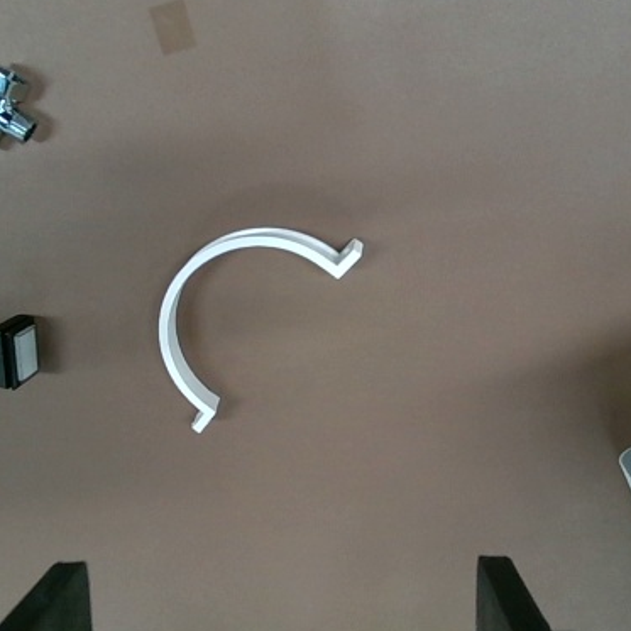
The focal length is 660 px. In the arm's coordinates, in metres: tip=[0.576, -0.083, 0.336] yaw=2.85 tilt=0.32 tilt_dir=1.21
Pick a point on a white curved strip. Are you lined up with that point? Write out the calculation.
White curved strip: pixel (301, 244)
Spot straight below the gripper: (323, 221)
Offset right in the image: about -0.014 m
Offset up in the image: about -0.012 m
Image right, in the arm's axes = (cos(yaw), sin(yaw)) = (cos(2.85), sin(2.85)) = (-0.958, 0.287)
Image up, in the arm's axes = (-sin(yaw), cos(yaw)) = (-0.287, -0.958)
Move = offset right * image right + offset up * image up = -0.014 * (-0.958, 0.287) + (-0.012) * (-0.287, -0.958) = (0.017, 0.007) m
Goal = tip + move = (0.576, -0.083) + (0.017, 0.007) = (0.593, -0.076) m
Length of the move = sqrt(0.017^2 + 0.007^2) = 0.018 m
Lined up (within 0.02 m)? 0.018 < 0.02, so yes
